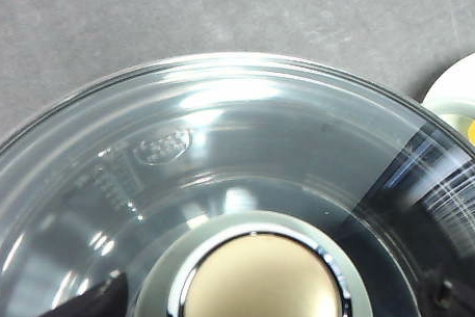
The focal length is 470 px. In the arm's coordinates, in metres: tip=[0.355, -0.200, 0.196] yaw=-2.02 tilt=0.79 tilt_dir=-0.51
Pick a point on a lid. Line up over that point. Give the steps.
Lid: at (172, 146)
Where the gripper would land: (275, 286)
Offset right in the image ≈ -0.041 m
Offset up in the image ≈ 0.070 m
Image right, in the arm's axes = (cos(yaw), sin(yaw)) = (cos(-2.02), sin(-2.02)) = (-0.434, -0.901)
Image up, in the arm's axes = (-sin(yaw), cos(yaw)) = (0.901, -0.434)
Move = offset right × image right + offset up × image up = -0.041 × (-0.434, -0.901) + 0.070 × (0.901, -0.434) = (0.081, 0.007) m
Target = tip + move = (0.355, -0.200) + (0.081, 0.007) = (0.436, -0.193) m
Distance to move = √(0.081² + 0.007²) = 0.081 m
Lined up before moving (within 0.02 m)? 0.081 ≥ 0.02, so no
